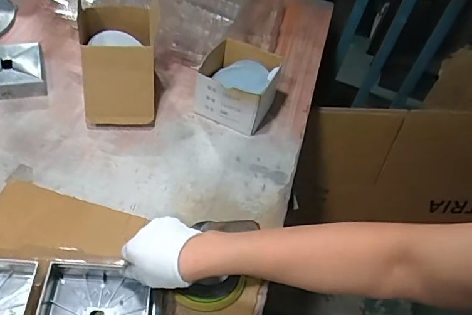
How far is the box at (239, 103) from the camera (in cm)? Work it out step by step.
Edges: (251, 44), (221, 124)
Real span ≈ 16.8 cm
Span in the image = sqrt((251 - 221)^2 + (124 - 44)^2) = 85 px
Focal length ≈ 410 px
Depth = focal length * real span / span in the image = 410 * 16.8 / 85 = 81.0 cm
